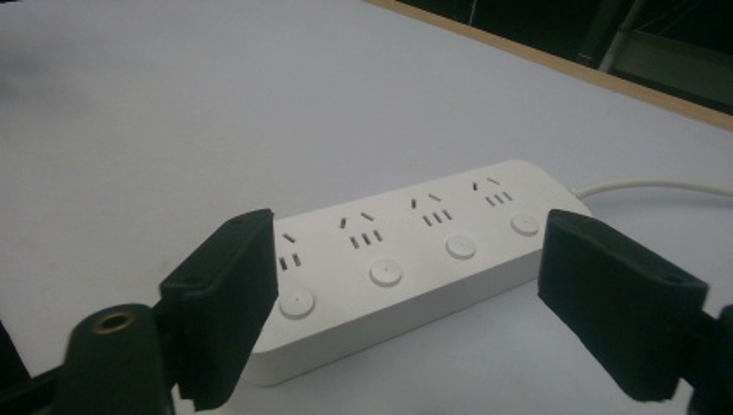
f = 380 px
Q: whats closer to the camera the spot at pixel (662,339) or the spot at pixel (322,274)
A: The spot at pixel (662,339).
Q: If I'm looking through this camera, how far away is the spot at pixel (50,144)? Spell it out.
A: Twenty-seven centimetres.
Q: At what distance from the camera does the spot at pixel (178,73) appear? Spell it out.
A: Thirty-six centimetres.
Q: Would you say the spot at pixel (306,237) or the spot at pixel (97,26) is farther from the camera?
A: The spot at pixel (97,26).
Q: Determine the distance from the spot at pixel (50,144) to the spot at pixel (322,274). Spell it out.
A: Twenty-four centimetres.
